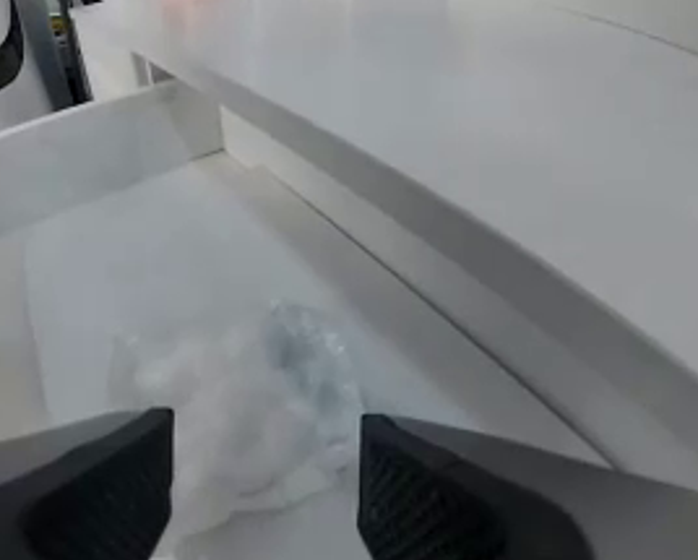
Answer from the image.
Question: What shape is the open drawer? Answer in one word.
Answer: Rectangular

Question: Looking at this photo, what's the depth of pixel (389, 405) (cm)? Tell me briefly.
Answer: Roughly 18.0 centimeters.

Question: Give me the depth of pixel (92, 352). Report lengths in cm. Tell me briefly.
Answer: Depth: 18.3 centimeters.

Question: How far does pixel (92, 352) sit from the drawer floor seen at (92, 266) (cm)? Tell me briefly.
Answer: Around 7.5 centimeters.

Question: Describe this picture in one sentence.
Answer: Two dark gripper fingers reach over an open white drawer holding a crumpled, clear plastic-looking item, with a smooth white furniture top beside it.

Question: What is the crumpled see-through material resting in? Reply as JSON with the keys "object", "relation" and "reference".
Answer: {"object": "crumpled see-through material", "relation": "in", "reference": "open white drawer"}

